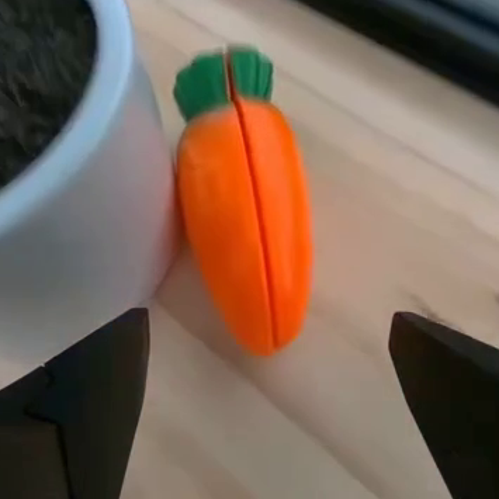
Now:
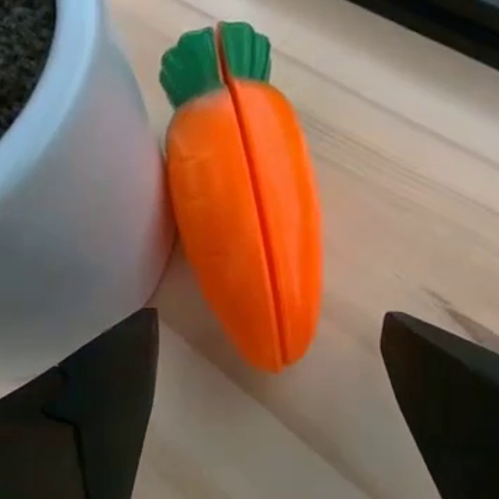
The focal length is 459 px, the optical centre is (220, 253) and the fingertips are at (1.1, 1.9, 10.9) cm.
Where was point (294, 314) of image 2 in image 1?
[285, 305]
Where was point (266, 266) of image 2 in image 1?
[263, 264]
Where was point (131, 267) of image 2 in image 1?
[143, 260]
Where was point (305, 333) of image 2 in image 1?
[295, 322]
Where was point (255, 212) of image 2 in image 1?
[255, 218]
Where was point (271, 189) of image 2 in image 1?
[270, 197]
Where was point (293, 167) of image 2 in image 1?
[289, 179]
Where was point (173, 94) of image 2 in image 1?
[185, 108]
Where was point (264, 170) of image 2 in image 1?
[265, 181]
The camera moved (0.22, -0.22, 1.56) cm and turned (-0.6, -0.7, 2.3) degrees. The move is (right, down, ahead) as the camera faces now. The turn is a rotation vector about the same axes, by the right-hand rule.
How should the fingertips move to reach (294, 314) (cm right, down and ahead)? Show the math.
In image 1: (285, 305)
Lens distortion: small
Without the rotation = (285, 305) rotated by (0.6, 0.7, -2.3) degrees = (293, 297)
Shift in y = 297 - 314 = -17 px
Pixels from centre = 297 - 253 = 44 px
Depth = (focal length · move down - pixels from centre · move ahead) / shift = (459 · (-0.22) - 44 · 1.56) / (-17) = (-100.98 - 68.64) / (-17) = -169.62 / (-17) = 10.0 cm
Right of the camera = (x - centre x) · depth / focal length = (294 - 220) · 10.0 / 459 = 1.6 cm
Down from the camera = (y - centre y) · depth / focal length = (314 - 253) · 10.0 / 459 = 1.3 cm
Offset = (right, down, depth) - fingertips = (1.6, 1.3, 10.0) - (1.1, 1.9, 10.9) = (0.5, -0.6, -0.9) cm
Would closing now pinch that exact spot? yes
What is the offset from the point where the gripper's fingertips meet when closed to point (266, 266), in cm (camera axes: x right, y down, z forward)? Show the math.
In image 1: (263, 264)
Lens distortion: small
Without the rotation = (263, 264) rotated by (0.6, 0.7, -2.3) degrees = (269, 257)
Shift in y = 257 - 266 = -9 px, too small to triangulate
Depth ≈ 10.0 cm
Right of the camera = (x - centre x) · depth / focal length = (266 - 220) · 10.0 / 459 = 1.0 cm
Down from the camera = (y - centre y) · depth / focal length = (266 - 253) · 10.0 / 459 = 0.3 cm
Offset = (right, down, depth) - fingertips = (1.0, 0.3, 10.0) - (1.1, 1.9, 10.9) = (-0.1, -1.6, -0.9) cm
Would closing now pinch that exact spot? no
